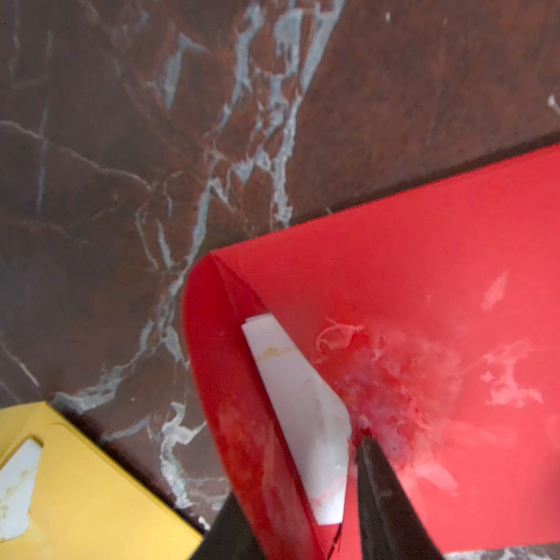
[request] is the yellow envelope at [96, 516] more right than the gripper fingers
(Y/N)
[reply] N
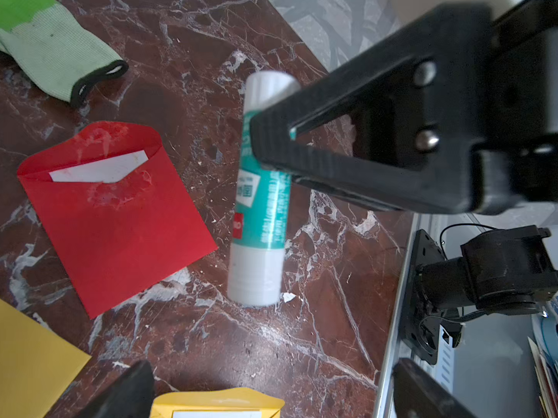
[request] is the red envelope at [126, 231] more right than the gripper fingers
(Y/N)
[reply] N
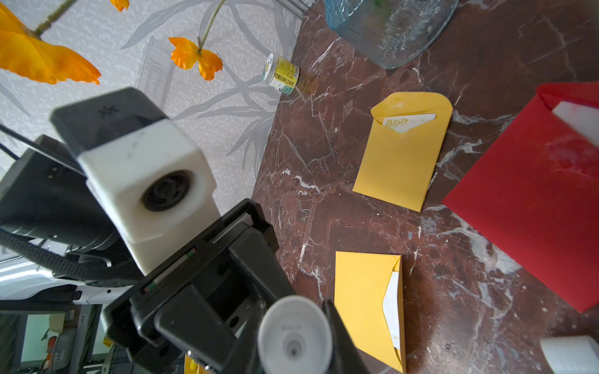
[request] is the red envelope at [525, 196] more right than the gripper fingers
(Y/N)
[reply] Y
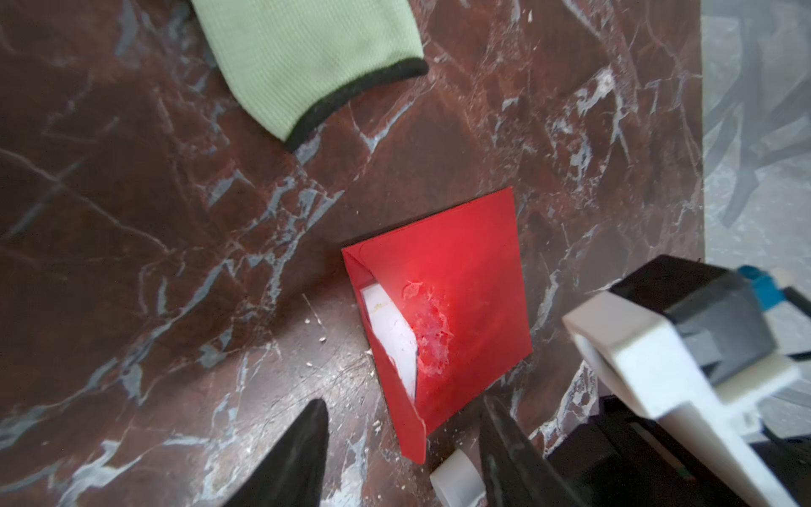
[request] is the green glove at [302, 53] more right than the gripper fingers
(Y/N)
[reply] N
